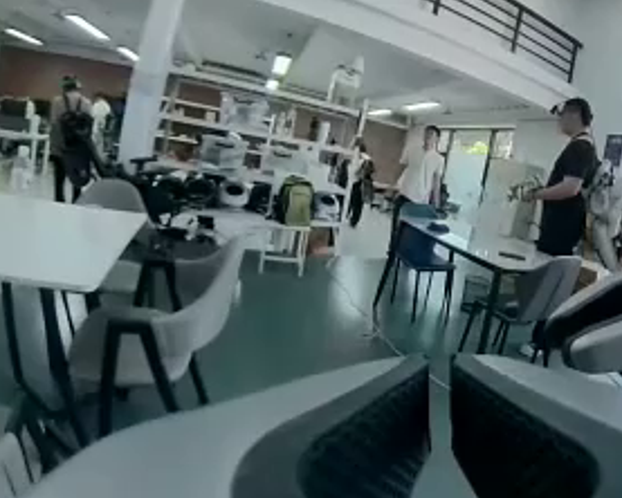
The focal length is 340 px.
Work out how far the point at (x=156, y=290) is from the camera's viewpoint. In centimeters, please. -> About 249.4 centimeters
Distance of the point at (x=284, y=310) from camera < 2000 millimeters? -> No
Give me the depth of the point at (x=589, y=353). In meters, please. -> About 0.154 meters
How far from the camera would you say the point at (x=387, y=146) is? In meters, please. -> About 6.617 meters
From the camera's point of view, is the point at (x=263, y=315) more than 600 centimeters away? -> No
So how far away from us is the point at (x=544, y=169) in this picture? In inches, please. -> About 172.5 inches
